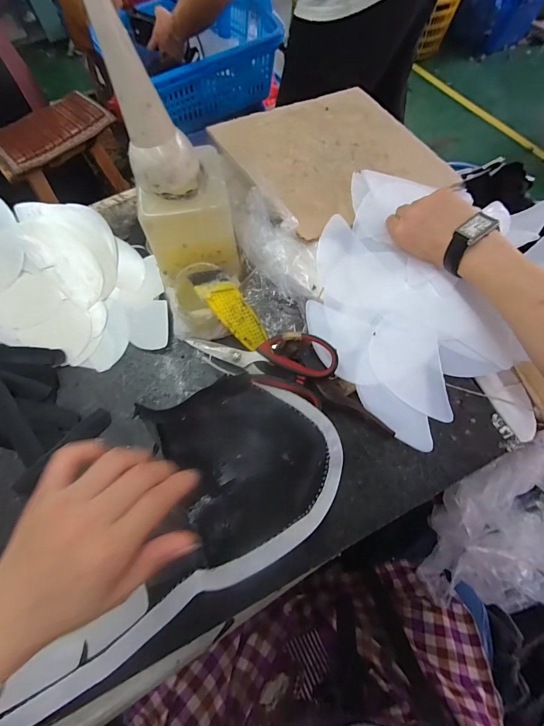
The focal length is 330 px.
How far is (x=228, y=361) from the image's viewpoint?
404 millimetres

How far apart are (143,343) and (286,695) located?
453 mm

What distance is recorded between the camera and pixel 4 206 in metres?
0.455

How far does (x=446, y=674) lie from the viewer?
1.400 ft

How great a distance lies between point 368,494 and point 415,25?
42.13 inches

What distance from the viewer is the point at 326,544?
329 millimetres

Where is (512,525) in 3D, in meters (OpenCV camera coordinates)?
(0.309, 0.208, 0.427)

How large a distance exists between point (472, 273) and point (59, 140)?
1.293 metres

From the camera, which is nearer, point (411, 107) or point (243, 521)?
point (243, 521)

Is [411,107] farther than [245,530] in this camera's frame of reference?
Yes

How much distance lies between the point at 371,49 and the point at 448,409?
3.103ft

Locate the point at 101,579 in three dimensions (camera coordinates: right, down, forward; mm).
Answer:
(-91, 116, 178)

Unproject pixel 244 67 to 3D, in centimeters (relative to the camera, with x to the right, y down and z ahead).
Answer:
(-9.0, -97.4, 110.1)

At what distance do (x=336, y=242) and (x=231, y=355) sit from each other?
0.195 m

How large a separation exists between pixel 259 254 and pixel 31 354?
1.010 feet

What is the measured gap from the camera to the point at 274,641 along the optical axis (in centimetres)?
43.0

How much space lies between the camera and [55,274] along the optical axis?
17.75 inches

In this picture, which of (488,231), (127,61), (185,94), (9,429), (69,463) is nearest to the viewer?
(69,463)

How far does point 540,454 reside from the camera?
387 millimetres

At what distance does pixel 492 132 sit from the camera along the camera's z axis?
6.431 ft

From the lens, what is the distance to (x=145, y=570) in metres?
0.190

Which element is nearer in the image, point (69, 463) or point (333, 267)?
point (69, 463)

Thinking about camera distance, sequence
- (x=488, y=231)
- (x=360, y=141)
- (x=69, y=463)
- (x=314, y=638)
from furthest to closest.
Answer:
(x=360, y=141)
(x=314, y=638)
(x=488, y=231)
(x=69, y=463)
